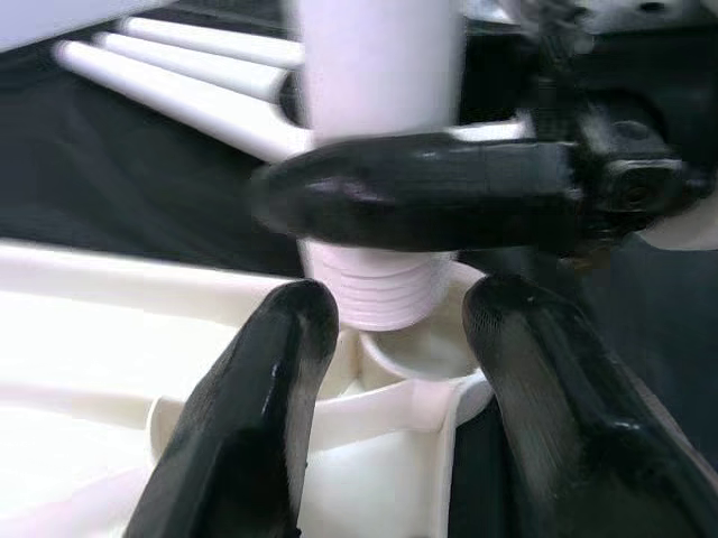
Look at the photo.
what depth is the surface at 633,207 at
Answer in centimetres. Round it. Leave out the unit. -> 9
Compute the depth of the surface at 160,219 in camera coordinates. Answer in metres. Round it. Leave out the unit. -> 0.27
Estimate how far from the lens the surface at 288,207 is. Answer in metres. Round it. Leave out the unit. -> 0.09
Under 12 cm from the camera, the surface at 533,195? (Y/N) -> Y
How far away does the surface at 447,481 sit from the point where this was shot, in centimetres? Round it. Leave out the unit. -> 15
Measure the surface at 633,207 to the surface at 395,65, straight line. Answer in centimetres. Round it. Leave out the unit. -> 5
